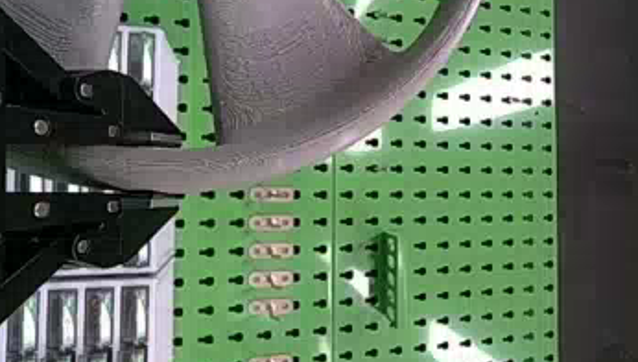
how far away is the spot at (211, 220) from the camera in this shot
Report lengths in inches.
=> 27.5 inches, roughly.
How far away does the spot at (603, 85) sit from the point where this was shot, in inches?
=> Somewhere near 35.9 inches.
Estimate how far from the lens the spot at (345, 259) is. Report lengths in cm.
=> Maybe 73.1 centimetres.
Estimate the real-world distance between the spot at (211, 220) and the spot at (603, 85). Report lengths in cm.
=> Best guess: 94.5 centimetres.
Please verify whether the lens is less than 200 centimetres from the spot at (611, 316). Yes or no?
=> yes
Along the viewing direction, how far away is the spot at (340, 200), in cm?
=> Depth: 73.0 centimetres.
